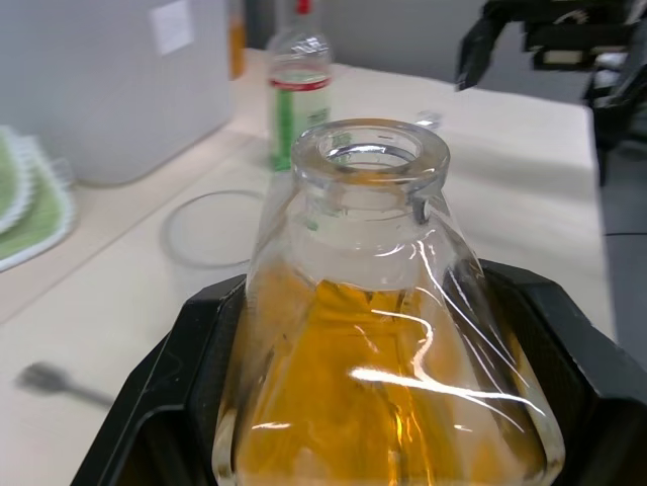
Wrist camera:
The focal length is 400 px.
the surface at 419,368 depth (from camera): 70 millimetres
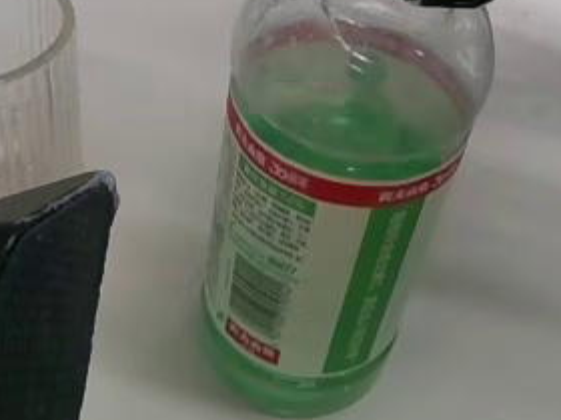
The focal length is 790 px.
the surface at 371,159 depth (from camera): 185 millimetres
